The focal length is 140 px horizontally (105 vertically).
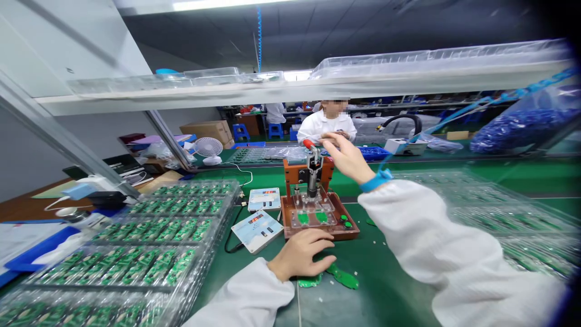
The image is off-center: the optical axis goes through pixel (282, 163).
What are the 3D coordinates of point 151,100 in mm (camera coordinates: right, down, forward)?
(-310, -199, 337)

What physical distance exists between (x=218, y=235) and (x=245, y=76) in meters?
0.549

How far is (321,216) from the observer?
398 millimetres

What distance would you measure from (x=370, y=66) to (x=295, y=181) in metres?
0.360

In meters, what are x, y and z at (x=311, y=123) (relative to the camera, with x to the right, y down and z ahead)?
(0.236, -0.426, 1.151)

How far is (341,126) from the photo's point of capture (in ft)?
3.925

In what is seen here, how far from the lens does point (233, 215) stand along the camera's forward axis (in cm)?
51.2

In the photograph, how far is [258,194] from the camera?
0.561m

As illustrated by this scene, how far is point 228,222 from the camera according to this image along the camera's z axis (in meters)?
0.479

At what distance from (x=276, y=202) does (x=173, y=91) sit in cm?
50.9

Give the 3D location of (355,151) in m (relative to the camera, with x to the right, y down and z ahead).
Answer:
(0.144, -0.030, 0.278)

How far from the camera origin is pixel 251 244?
382 millimetres

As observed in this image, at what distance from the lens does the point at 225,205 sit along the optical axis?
472 millimetres

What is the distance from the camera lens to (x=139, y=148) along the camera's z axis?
42.83 inches

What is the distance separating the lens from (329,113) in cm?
102.7

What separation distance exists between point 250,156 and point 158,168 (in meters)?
0.549
